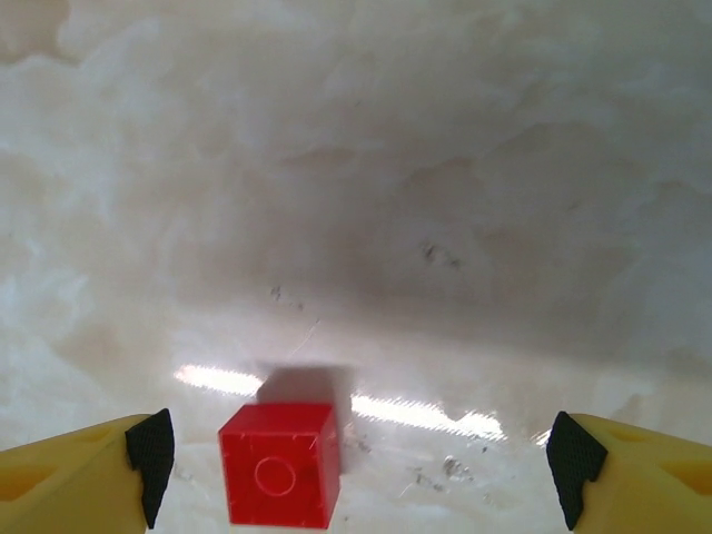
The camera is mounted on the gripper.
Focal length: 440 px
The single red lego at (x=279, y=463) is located 5 cm from the end effector's fingertips.
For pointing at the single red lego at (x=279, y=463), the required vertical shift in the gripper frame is down.
